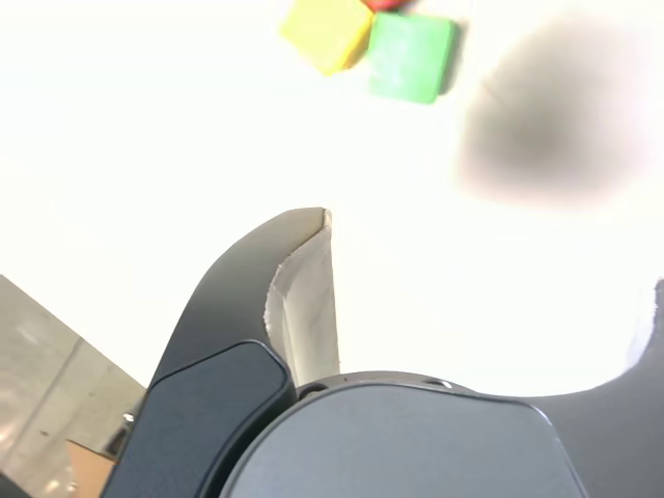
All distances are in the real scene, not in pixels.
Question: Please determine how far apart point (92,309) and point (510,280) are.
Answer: Roughly 43.7 centimeters.

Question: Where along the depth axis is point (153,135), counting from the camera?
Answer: Roughly 32.2 centimeters.

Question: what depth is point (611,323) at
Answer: Roughly 28.1 centimeters.

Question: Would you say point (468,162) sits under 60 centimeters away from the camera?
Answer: Yes.

